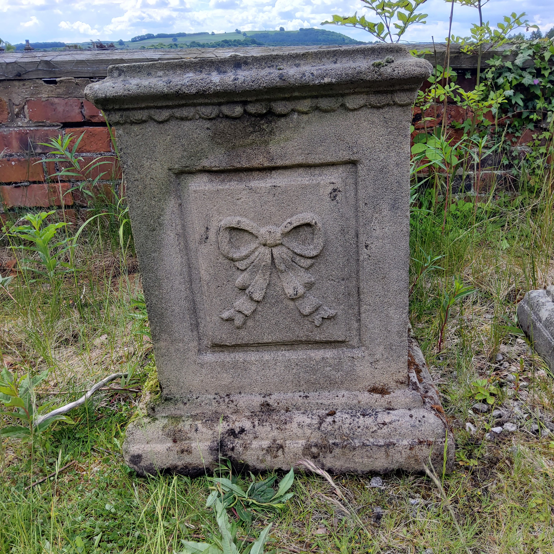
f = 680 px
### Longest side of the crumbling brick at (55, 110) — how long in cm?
20

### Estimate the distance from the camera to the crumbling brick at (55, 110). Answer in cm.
254

